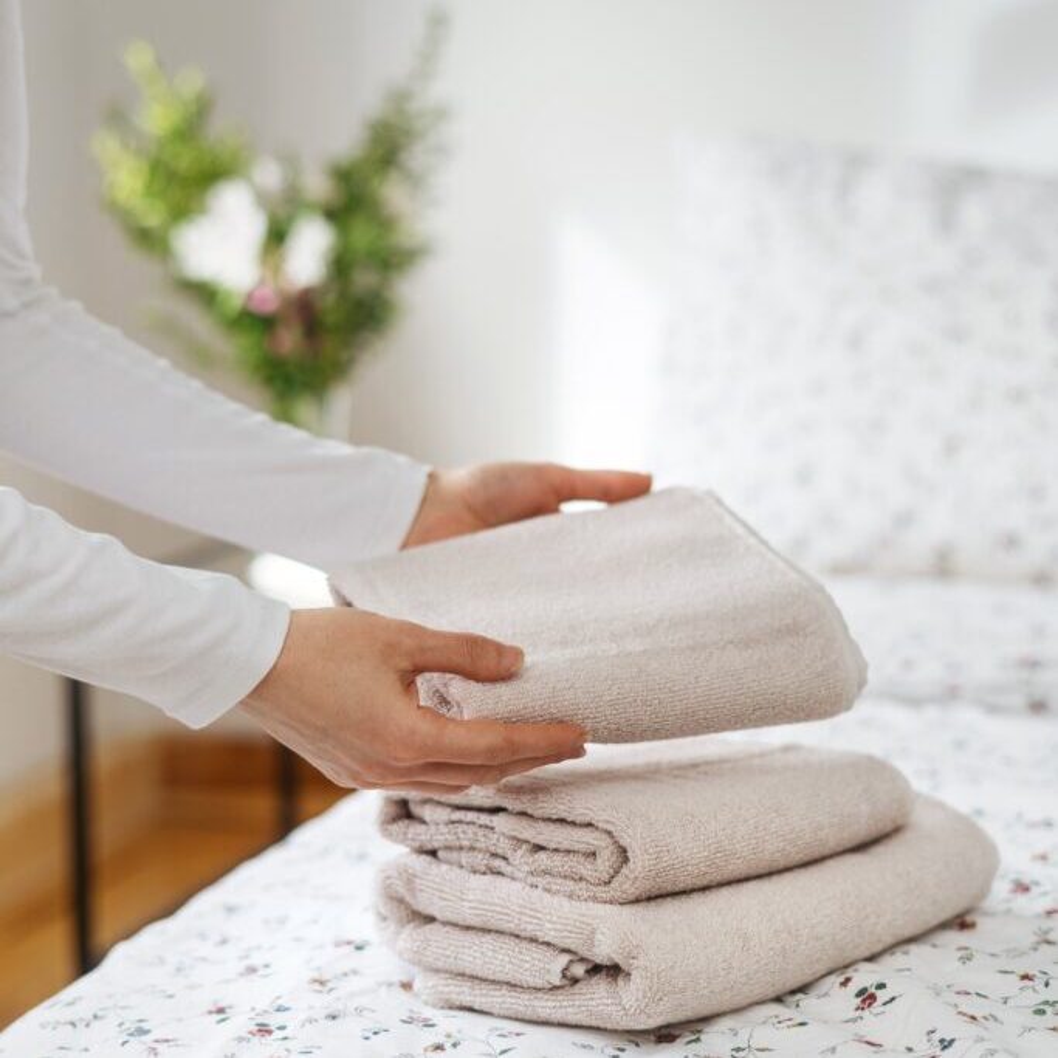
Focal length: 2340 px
Input: I'm trying to tell which is farther from the camera, the flower bouquet at column 274, row 226 or the bottom towel in stack at column 717, row 860.
Output: Farther: the flower bouquet
Input: what length is the terrycloth towel at column 677, row 933
Report lengths in m.
Output: Around 0.32m, longest side.
Input: 0.5m of clearance, enough for the flower bouquet at column 274, row 226? Answer yes or no.
Output: Yes.
